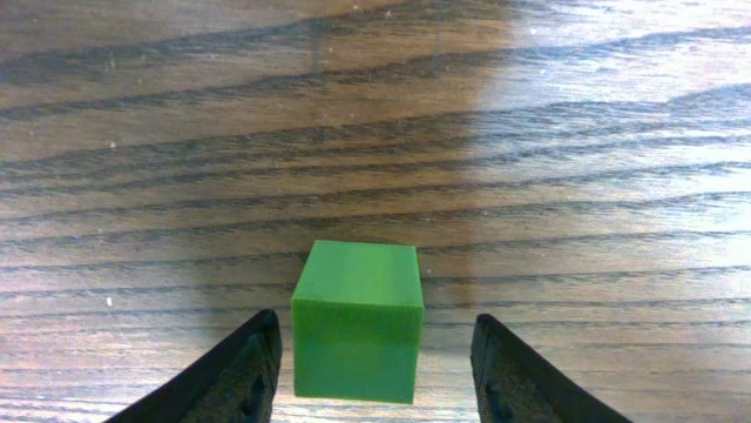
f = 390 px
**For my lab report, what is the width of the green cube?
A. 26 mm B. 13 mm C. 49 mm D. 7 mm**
A.

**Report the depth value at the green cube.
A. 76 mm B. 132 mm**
A.

